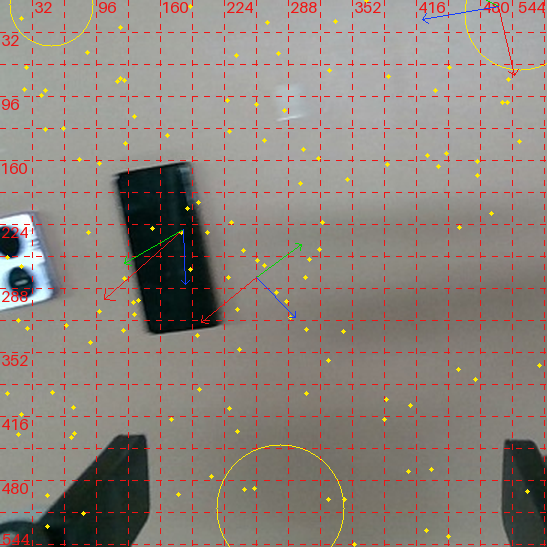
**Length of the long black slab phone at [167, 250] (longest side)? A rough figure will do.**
~16 centimetres.

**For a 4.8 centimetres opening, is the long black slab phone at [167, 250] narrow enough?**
No.

